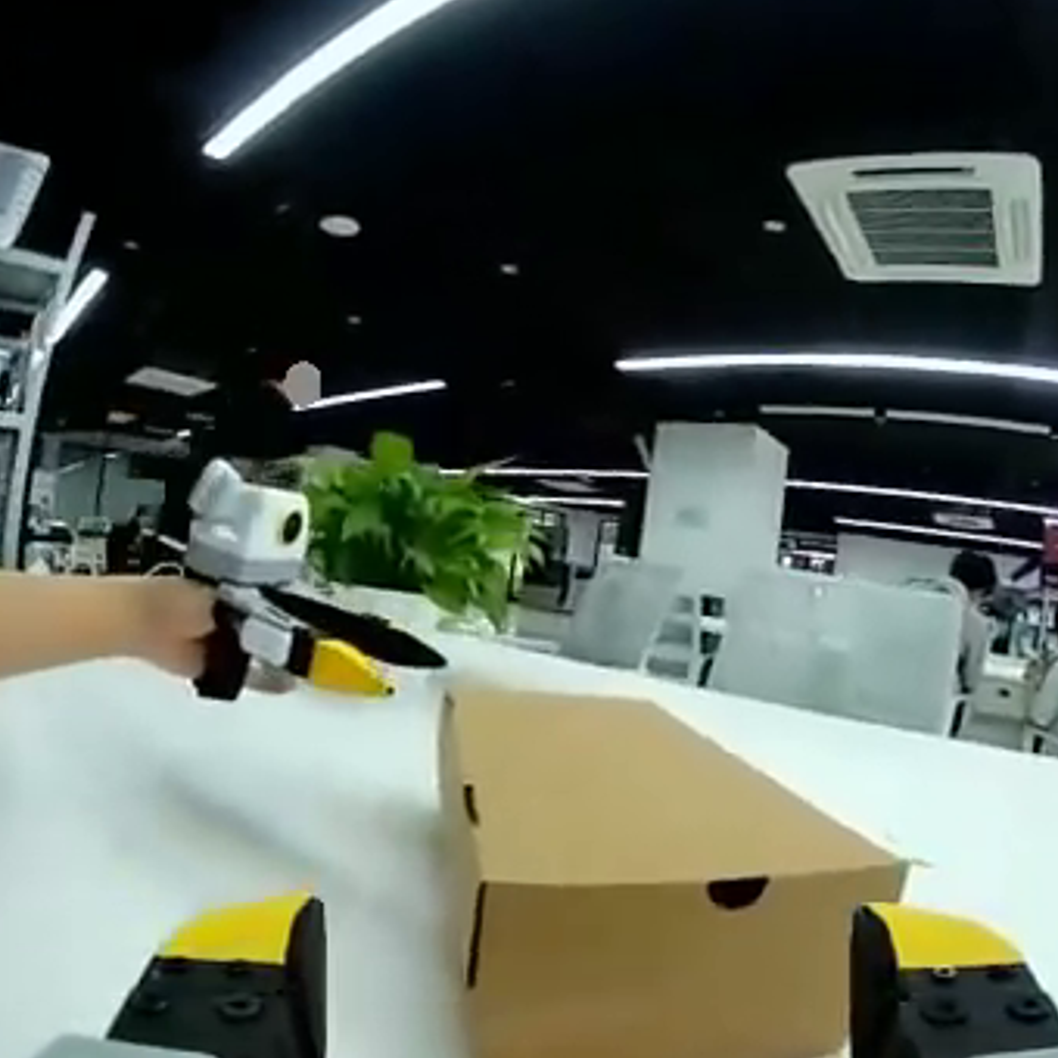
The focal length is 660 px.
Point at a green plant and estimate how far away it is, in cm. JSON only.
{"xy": [412, 527], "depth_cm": 81.4}
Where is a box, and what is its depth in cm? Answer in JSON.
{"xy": [655, 900], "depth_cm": 18.7}
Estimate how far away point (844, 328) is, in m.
3.279
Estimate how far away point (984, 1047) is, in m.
0.055
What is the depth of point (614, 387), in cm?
488.0
